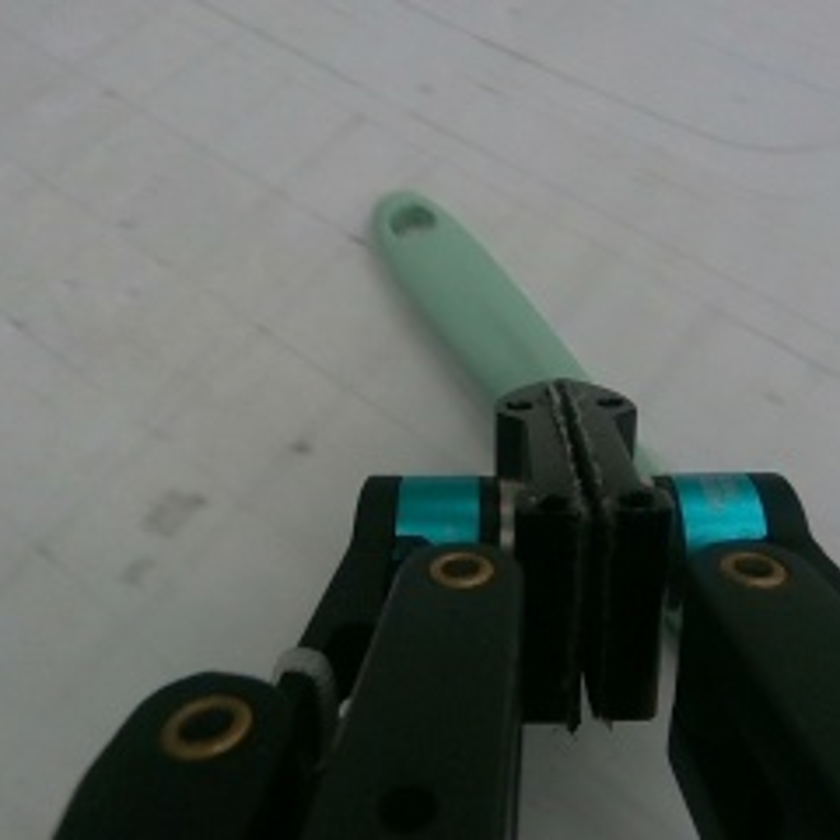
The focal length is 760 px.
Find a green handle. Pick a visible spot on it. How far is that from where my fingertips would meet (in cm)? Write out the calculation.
Where the fingertips would meet: at (539, 463), depth ≈ 11.2 cm
Green handle: at (474, 306), depth ≈ 12.5 cm
Forward = object depth - fingertip depth = 12.5 - 11.2 = 1.3 cm
Right of the fingertips ≈ -1.0 cm
Down from the fingertips ≈ -2.5 cm
Straight-line distance = √(forward² + right² + down²) = √(1.3² + (-1.0)² + (-2.5)²) = 3.0 cm
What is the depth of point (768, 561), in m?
0.070
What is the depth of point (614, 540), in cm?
7.4
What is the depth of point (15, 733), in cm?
9.9
